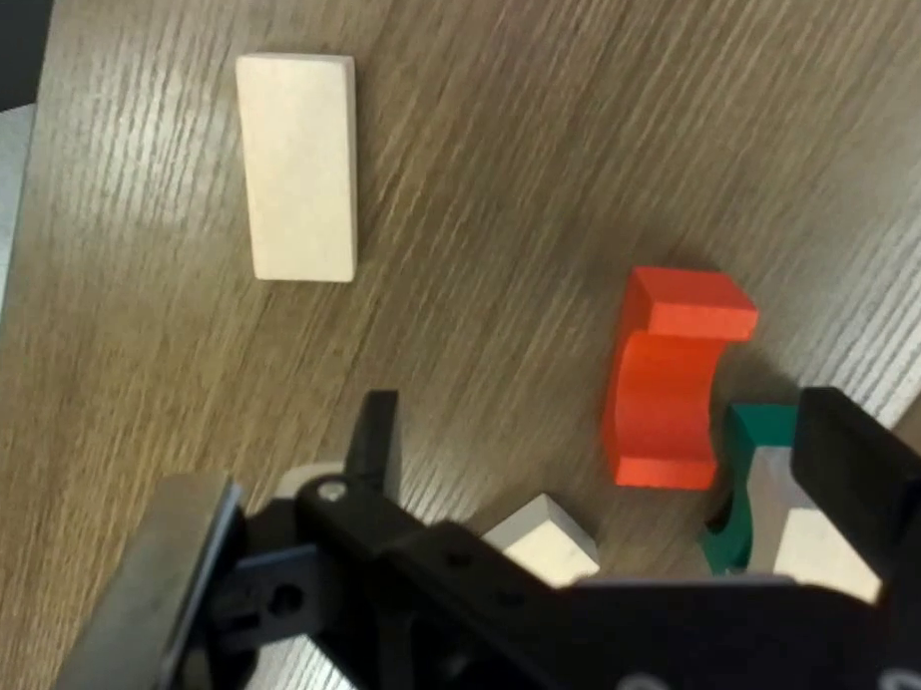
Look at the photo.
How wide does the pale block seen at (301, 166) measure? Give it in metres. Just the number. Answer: 0.03
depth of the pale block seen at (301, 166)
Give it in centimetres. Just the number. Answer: 19
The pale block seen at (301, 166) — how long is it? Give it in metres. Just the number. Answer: 0.06
